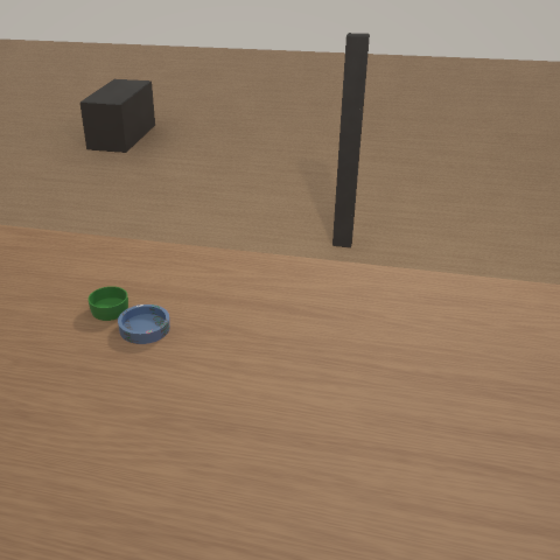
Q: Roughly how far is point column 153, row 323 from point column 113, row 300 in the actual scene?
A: About 6 centimeters.
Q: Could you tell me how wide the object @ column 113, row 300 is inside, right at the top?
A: About 4 centimeters.
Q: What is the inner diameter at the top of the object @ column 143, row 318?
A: About 4 centimeters.
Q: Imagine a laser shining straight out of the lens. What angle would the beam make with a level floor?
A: About 32 degrees.
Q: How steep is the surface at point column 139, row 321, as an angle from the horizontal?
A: About 2 degrees.
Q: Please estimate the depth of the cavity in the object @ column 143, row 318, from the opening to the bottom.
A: About 1 centimeter.
